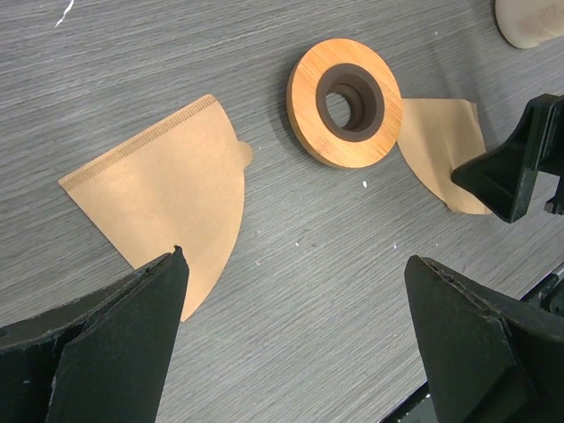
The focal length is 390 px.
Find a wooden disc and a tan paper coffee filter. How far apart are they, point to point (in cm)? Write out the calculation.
Wooden disc: at (341, 69), depth ≈ 29.4 cm
Tan paper coffee filter: at (157, 191), depth ≈ 25.6 cm
Offset across the image ≈ 15.8 cm
Depth offset = 29.4 − 25.6 = 3.8 cm
Total distance = √(offset across the image² + depth offset²) = √(15.8² + 3.8²) = 16.3 cm
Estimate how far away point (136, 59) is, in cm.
25.4
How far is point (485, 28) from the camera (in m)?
0.404
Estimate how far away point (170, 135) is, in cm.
26.0
